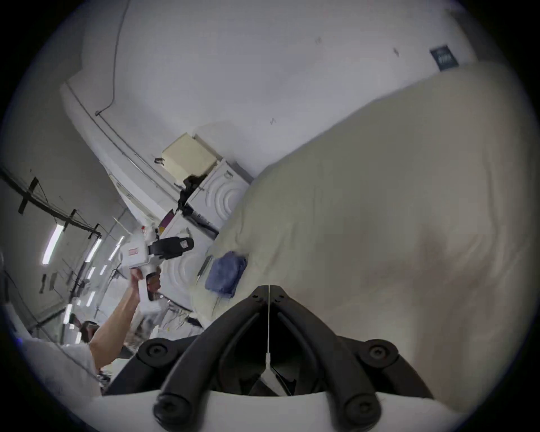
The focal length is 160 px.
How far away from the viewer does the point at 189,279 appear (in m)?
1.006

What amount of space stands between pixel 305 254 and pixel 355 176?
0.274 metres

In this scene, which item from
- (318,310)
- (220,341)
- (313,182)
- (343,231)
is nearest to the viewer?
(220,341)

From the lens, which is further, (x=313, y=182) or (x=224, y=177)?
(x=224, y=177)

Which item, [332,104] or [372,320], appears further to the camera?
[332,104]

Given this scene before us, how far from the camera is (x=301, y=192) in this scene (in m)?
0.645

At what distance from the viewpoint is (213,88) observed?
3.155 feet

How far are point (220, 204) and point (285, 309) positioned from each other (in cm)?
131.8

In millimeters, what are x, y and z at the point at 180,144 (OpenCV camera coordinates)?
(-872, -705, 1302)

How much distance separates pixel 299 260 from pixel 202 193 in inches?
43.12

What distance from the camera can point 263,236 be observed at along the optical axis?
635mm

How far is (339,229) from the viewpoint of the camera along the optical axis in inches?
13.91

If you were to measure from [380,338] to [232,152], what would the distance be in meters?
1.608

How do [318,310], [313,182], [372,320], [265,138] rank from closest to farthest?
[372,320] → [318,310] → [313,182] → [265,138]

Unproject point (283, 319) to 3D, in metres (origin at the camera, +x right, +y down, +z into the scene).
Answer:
(0.007, 0.052, 0.070)

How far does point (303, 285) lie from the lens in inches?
12.82

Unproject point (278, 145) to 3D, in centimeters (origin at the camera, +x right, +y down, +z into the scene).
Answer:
(6.6, -57.2, 121.6)

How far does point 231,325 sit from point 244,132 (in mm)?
1402

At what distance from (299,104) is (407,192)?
3.098 feet

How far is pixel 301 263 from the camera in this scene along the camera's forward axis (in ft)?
1.240

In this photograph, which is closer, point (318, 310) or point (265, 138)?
point (318, 310)

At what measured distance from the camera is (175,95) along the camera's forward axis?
1.079 m

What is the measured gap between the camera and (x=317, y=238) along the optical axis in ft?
1.287
